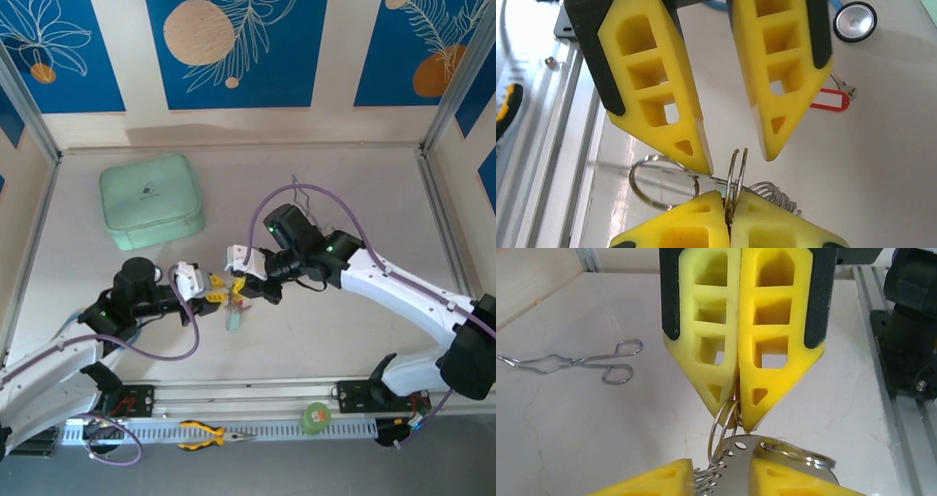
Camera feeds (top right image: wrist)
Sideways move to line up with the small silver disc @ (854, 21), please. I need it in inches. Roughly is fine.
For the fingers to line up with the small silver disc @ (854, 21), the hand should shift 6 inches to the right.
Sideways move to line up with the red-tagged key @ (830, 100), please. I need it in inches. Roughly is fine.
For the fingers to line up with the red-tagged key @ (830, 100), the hand should shift 4 inches to the right.
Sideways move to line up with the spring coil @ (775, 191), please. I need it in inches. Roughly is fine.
For the fingers to line up with the spring coil @ (775, 191), the hand should shift 2 inches to the right.
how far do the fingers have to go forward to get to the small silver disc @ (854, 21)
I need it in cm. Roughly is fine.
Along the gripper's pointing direction, the small silver disc @ (854, 21) lies ahead of the fingertips by 27 centimeters.
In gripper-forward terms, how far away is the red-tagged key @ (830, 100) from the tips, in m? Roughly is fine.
The remaining forward travel before the fingers are even with the red-tagged key @ (830, 100) is 0.21 meters.
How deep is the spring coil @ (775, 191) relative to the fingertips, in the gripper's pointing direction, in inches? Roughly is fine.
The axial distance from the jaws to the spring coil @ (775, 191) is 6 inches.
